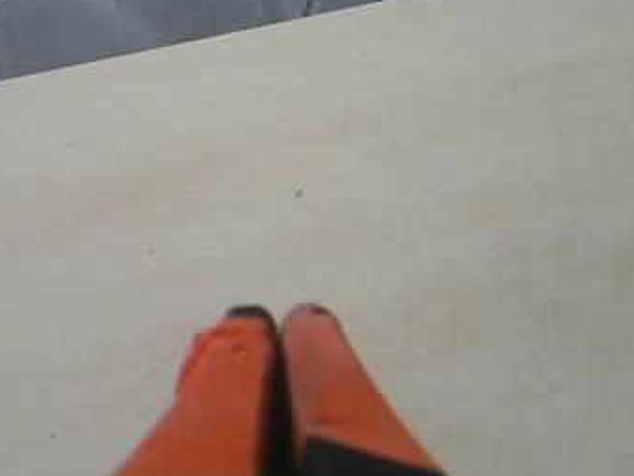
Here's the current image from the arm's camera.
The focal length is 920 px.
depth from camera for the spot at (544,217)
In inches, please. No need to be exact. 18in
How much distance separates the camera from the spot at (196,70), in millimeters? 634mm
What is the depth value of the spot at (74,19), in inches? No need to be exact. 31in
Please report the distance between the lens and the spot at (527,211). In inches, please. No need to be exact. 18in
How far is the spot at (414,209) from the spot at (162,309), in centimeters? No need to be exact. 13cm
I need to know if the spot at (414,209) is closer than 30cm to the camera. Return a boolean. false
